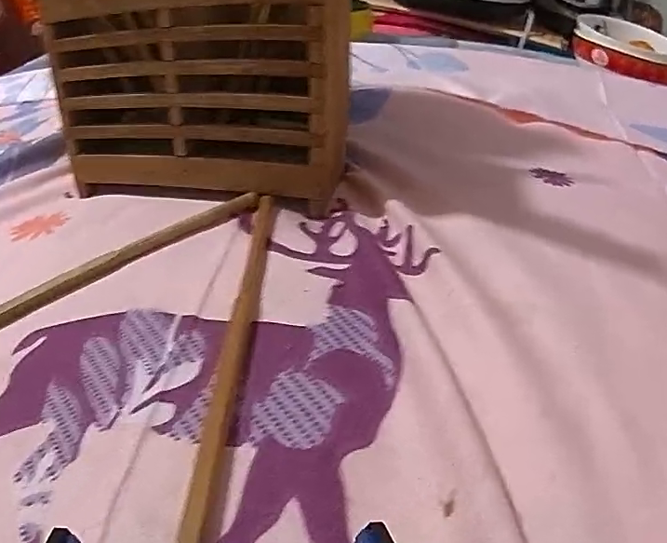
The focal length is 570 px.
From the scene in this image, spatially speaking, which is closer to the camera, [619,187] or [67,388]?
[67,388]

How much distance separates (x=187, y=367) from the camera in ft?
0.60

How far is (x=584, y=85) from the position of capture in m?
0.46

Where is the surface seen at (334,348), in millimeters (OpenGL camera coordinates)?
(0, -26, -191)

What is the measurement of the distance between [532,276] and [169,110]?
18.0cm

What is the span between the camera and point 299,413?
0.549 ft

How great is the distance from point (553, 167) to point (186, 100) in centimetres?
21.0

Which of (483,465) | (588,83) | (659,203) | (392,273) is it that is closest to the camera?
(483,465)

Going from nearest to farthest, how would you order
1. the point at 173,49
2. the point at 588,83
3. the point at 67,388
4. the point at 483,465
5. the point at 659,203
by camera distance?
the point at 483,465
the point at 67,388
the point at 173,49
the point at 659,203
the point at 588,83

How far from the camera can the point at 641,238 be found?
266 millimetres

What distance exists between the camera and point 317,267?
0.23 metres

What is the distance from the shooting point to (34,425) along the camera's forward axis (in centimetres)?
15.9

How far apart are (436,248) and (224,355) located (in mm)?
102

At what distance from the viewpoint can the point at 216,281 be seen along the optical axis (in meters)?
0.22

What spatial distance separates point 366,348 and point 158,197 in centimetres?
15.3

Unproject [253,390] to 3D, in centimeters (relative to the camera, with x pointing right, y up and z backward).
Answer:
(-2.5, -3.7, -17.5)

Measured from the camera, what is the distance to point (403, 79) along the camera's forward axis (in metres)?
0.44

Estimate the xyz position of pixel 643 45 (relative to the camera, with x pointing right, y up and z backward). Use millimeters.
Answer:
(346, 261, -529)

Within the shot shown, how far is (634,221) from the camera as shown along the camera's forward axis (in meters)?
0.28

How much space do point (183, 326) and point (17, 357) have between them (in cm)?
6.4

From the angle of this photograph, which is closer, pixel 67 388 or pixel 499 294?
pixel 67 388

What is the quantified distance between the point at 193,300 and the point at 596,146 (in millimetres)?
300

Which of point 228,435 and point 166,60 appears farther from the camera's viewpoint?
point 166,60
